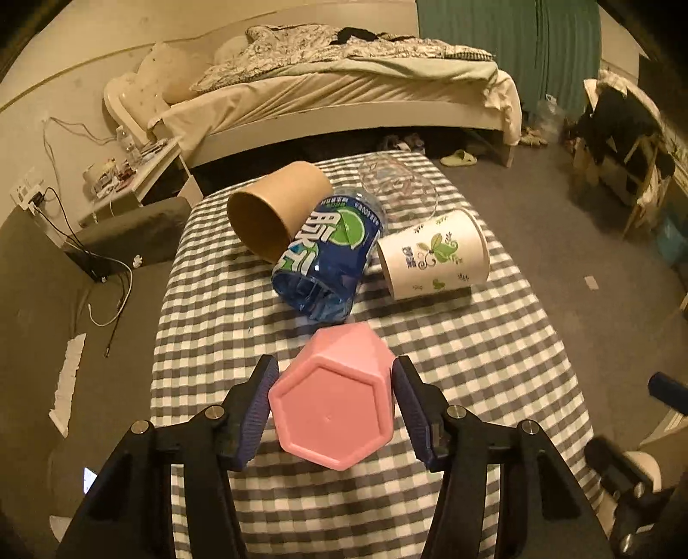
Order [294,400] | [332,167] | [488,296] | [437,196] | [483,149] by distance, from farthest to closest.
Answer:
[483,149] → [332,167] → [437,196] → [488,296] → [294,400]

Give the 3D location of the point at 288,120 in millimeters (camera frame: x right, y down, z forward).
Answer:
(-209, -802, 1012)

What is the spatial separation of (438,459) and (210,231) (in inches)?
14.09

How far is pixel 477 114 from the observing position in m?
0.974

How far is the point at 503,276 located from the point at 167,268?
727mm

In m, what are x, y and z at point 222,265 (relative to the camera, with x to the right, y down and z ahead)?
(-0.126, -0.033, 0.281)

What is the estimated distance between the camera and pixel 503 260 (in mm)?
238

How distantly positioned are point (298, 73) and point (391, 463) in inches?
53.18

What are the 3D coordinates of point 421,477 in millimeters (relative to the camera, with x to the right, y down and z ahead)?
(61, 128, 146)

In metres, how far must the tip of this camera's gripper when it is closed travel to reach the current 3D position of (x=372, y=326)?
0.095

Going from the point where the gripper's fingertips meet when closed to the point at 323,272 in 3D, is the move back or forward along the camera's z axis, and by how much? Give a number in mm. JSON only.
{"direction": "forward", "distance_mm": 50}

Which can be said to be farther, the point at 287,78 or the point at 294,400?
the point at 287,78

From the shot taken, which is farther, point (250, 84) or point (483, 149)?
point (483, 149)

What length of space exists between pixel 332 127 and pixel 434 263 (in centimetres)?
116.5

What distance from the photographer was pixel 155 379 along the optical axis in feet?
0.686

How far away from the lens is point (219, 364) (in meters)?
0.215

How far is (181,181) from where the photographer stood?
107.0 cm

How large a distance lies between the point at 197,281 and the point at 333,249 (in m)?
0.180

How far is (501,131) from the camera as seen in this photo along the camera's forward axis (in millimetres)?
1086

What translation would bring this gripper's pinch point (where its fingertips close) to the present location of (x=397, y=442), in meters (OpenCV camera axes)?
(0.045, 0.071, 0.034)

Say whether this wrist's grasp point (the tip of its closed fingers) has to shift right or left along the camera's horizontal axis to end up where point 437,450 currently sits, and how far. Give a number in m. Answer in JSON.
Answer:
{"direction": "right", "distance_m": 0.029}

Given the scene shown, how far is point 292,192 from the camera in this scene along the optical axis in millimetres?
229

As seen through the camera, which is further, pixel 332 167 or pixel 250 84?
pixel 250 84

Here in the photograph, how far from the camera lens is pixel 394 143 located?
1.236m

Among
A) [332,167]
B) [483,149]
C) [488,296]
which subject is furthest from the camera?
[483,149]

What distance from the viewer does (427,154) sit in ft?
4.319
